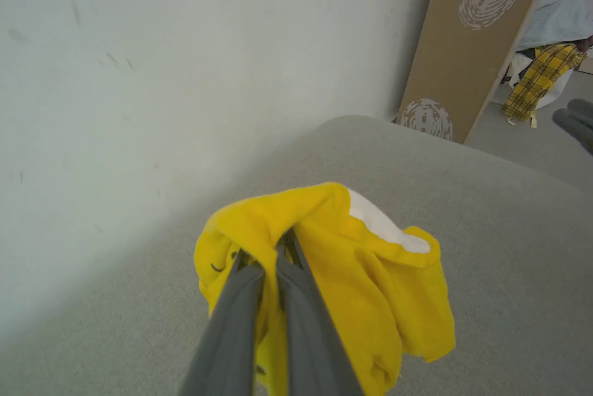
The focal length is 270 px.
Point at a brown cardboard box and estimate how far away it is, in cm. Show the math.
Location: (471, 28)
Edge pixels: (417, 49), (503, 73)
Size in pixels = sqrt((503 - 417)^2 + (73 - 49)^2) = 89 px
Actual size: about 24.7 cm
Depth = focal length * actual size / size in pixels = 270 * 24.7 / 89 = 74.9 cm
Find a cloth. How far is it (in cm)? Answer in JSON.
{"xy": [559, 56], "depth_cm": 79.7}
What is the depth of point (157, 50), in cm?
36.0
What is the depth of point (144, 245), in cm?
48.7
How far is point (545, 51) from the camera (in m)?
0.826
